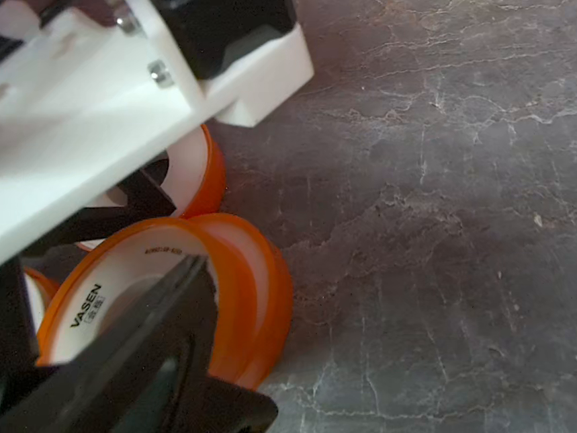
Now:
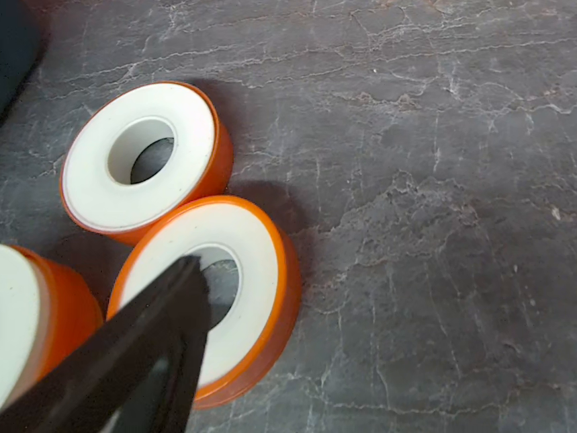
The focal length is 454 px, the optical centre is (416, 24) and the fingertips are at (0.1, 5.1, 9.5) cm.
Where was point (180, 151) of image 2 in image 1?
[175, 172]
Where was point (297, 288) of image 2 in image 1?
[289, 301]
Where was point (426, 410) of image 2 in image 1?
[415, 415]
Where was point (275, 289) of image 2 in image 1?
[267, 301]
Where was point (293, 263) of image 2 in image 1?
[285, 277]
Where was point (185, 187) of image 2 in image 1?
[180, 206]
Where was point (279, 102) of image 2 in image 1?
[271, 121]
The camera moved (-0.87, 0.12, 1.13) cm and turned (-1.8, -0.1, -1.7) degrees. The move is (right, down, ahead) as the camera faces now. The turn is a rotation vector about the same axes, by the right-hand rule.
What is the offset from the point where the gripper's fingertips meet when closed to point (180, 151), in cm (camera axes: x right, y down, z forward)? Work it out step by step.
Match in image 1: (175, 172)
Lens distortion: small
With the camera's turn undone = (175, 172) rotated by (1.8, 0.1, 1.7) degrees = (174, 149)
Disparity in x = 174 - 180 = -6 px, too small to triangulate
Depth ≈ 21.9 cm
Right of the camera ≈ -11.4 cm
Down from the camera ≈ 5.7 cm
From the fingertips = (right, down, depth) - fingertips = (-11.4, 5.7, 21.9) - (0.1, 5.1, 9.5) = (-11.5, 0.6, 12.4) cm
Between the fingers? no
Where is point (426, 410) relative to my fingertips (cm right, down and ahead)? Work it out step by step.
Match in image 1: (415, 415)
Lens distortion: small
With the camera's turn undone = (415, 415) rotated by (1.8, 0.1, 1.7) degrees = (405, 391)
Disparity in x = 405 - 426 = -21 px
Pixels from centre = 405 - 416 = -11 px
Depth = (focal length * move right - pixels from centre * move ahead) / disparity = (454 * (-0.87) - (-11) * 1.13) / (-21) = (-394.98 - (-12.43)) / (-21) = -382.55 / (-21) = 18.2 cm
Right of the camera ≈ 0.4 cm
Down from the camera ≈ 14.5 cm
From the fingertips = (right, down, depth) - fingertips = (0.4, 14.5, 18.2) - (0.1, 5.1, 9.5) = (0.3, 9.4, 8.7) cm
Between the fingers? no
